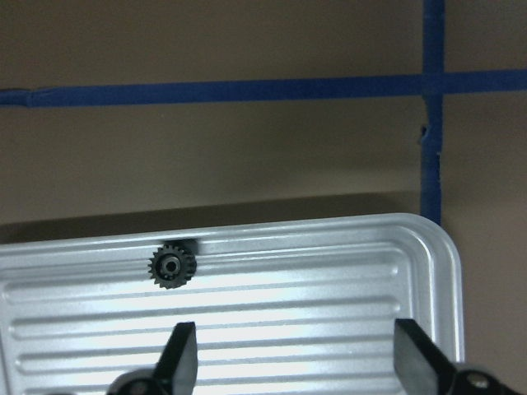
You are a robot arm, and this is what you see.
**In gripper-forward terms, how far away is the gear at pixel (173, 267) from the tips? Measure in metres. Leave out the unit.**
0.032

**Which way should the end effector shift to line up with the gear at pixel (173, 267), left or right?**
left

